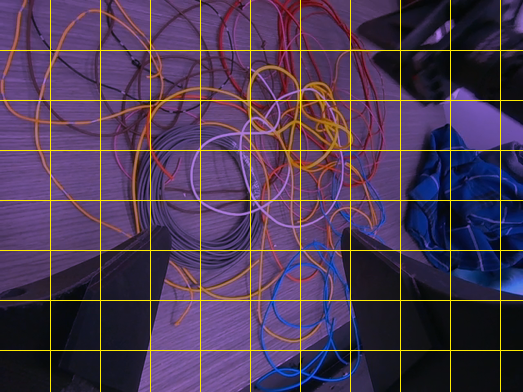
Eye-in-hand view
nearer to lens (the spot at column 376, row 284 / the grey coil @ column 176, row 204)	the spot at column 376, row 284
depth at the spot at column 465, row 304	6.3 cm
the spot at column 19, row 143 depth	20.0 cm
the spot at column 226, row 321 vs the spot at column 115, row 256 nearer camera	the spot at column 115, row 256
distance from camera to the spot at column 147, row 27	26.5 cm
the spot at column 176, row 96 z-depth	27.0 cm
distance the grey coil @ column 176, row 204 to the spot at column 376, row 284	18.9 cm
